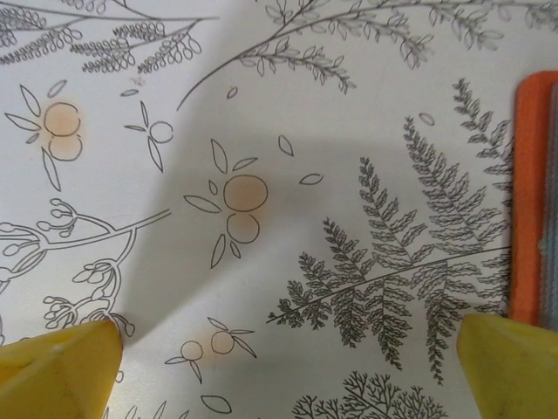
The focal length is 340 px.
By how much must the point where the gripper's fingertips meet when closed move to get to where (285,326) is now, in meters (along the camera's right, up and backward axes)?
(-0.001, 0.001, -0.004)

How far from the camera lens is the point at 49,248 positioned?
0.320ft

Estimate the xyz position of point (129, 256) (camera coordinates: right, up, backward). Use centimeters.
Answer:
(-4.4, -1.3, -9.8)

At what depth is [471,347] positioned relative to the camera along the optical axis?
8.8cm

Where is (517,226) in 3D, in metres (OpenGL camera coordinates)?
(0.069, -0.005, -0.099)

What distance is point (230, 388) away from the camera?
0.097 m

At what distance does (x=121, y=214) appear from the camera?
0.322ft

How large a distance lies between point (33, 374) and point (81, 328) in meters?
0.020

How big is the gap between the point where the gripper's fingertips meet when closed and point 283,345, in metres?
0.006

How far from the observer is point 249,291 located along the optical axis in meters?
0.098

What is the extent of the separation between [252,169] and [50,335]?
66mm

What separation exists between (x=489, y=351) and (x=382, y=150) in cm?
5.8

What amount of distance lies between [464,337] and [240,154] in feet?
0.262

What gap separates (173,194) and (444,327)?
0.289ft

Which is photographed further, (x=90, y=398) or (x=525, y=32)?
(x=525, y=32)

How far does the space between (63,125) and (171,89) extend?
33 mm

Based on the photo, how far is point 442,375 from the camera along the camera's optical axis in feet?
0.323

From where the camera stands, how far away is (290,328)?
98 millimetres

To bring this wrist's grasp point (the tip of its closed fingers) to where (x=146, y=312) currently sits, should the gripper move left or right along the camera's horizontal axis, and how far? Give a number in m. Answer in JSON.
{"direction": "left", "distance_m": 0.041}

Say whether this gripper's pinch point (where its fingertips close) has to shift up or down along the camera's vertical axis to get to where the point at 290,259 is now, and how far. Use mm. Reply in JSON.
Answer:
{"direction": "up", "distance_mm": 20}

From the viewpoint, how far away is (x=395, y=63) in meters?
0.101

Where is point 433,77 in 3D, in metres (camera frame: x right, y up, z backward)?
(0.046, 0.040, -0.101)

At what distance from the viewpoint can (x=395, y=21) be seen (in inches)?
4.00
